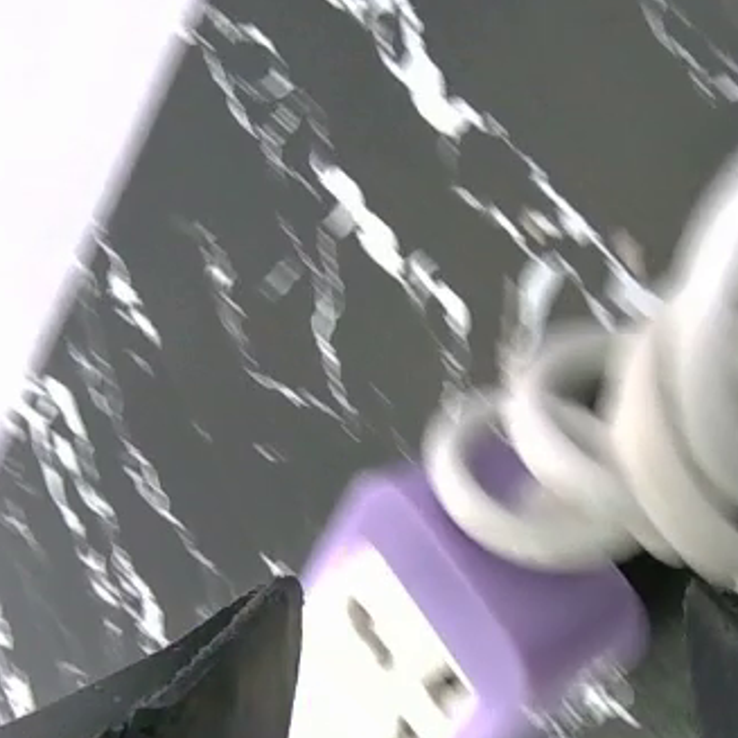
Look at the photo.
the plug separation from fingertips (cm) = 1.2
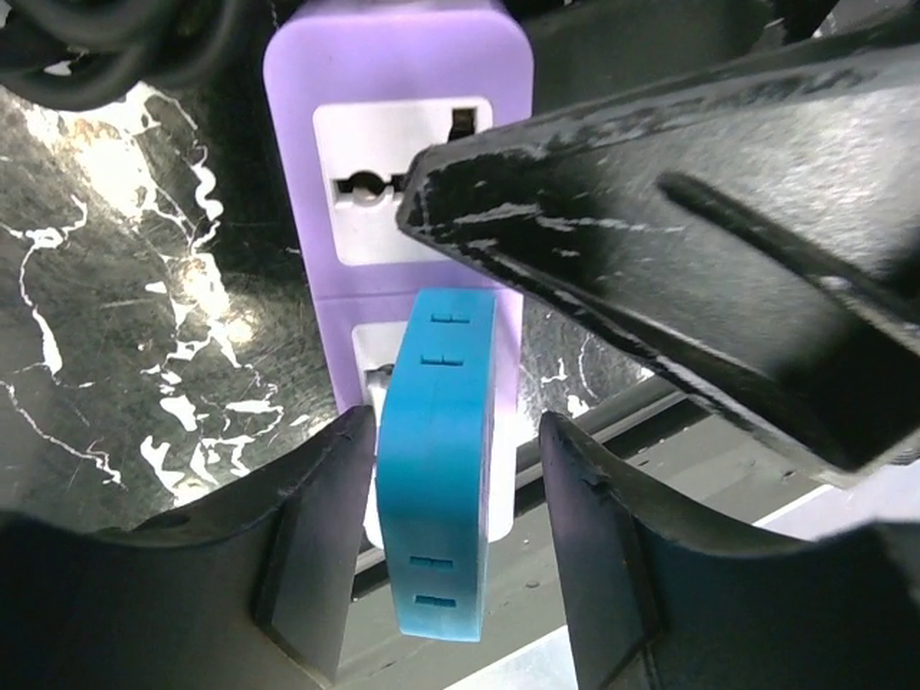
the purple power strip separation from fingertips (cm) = 9.1
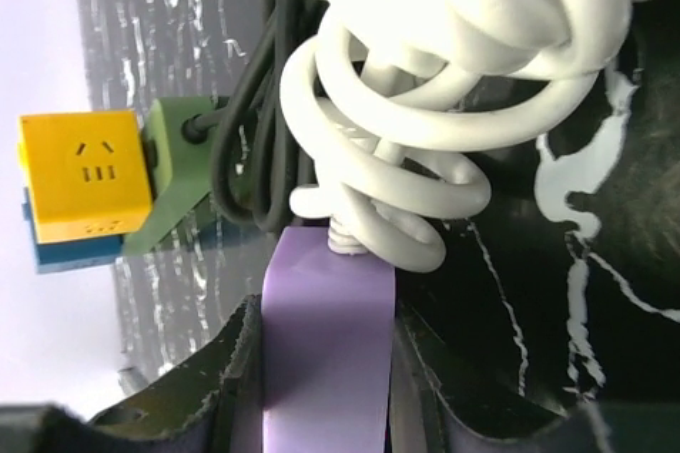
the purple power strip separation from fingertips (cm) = 2.3
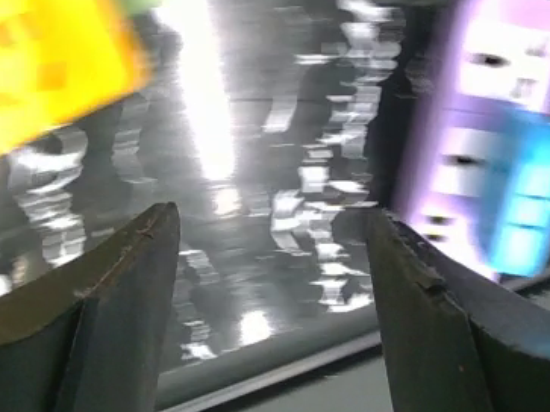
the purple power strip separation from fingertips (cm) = 16.7
